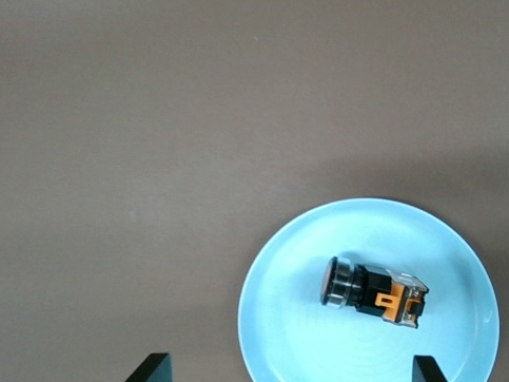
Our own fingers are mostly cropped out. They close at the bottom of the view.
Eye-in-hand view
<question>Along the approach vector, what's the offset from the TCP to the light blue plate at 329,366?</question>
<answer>141 mm</answer>
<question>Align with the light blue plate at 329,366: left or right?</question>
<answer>right</answer>
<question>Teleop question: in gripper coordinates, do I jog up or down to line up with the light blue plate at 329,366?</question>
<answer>down</answer>
